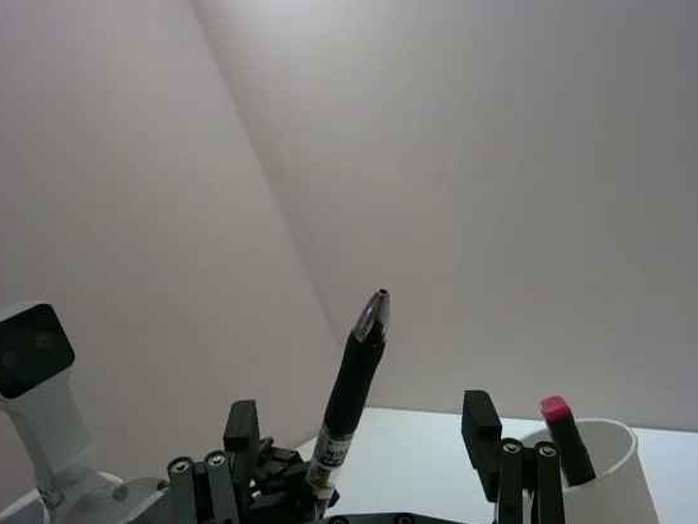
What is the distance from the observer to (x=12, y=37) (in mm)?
776

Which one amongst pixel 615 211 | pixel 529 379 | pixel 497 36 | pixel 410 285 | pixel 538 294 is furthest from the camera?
pixel 410 285

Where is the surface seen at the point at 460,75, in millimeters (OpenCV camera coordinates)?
(122, -204, 546)

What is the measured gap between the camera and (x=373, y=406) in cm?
102.2

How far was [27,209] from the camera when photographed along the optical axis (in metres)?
0.771

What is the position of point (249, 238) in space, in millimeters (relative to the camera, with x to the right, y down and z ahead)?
(-191, -45, 967)

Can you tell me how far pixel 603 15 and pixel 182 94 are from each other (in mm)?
743

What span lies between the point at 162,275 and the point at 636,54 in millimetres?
760

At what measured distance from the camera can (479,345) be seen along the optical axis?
2.216 ft

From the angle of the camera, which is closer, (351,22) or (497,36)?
(497,36)

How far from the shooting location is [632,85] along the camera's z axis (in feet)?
1.325

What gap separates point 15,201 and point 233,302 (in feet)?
1.255

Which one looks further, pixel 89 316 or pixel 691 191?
pixel 89 316

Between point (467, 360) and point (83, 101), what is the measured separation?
0.750 meters

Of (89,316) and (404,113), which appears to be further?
(89,316)

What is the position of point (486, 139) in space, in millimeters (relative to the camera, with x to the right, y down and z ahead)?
(150, -134, 547)

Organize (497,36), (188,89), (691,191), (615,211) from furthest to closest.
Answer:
(188,89)
(497,36)
(615,211)
(691,191)

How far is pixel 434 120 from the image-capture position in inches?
23.72

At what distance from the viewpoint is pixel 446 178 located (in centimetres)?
61.9

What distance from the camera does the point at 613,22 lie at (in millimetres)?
399

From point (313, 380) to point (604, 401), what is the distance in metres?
0.585

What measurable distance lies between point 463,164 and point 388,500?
1.353 ft

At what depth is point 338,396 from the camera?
161 millimetres
